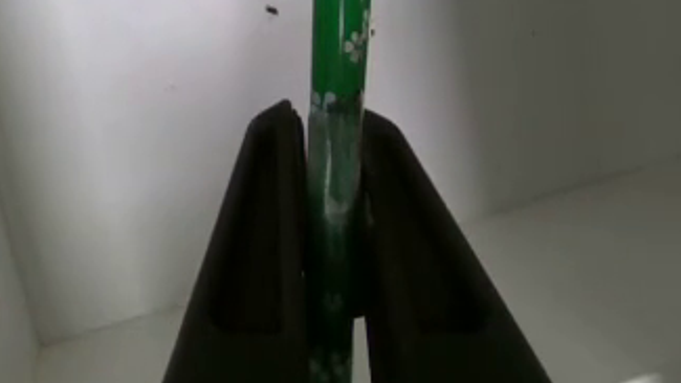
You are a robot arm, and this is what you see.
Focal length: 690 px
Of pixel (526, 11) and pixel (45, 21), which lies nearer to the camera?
pixel (45, 21)
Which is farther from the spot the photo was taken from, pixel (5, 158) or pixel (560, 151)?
pixel (560, 151)
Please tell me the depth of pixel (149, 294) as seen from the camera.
253 mm
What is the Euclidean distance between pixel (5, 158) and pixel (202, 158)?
70 mm
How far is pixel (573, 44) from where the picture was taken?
266 mm
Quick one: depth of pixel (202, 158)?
243 mm
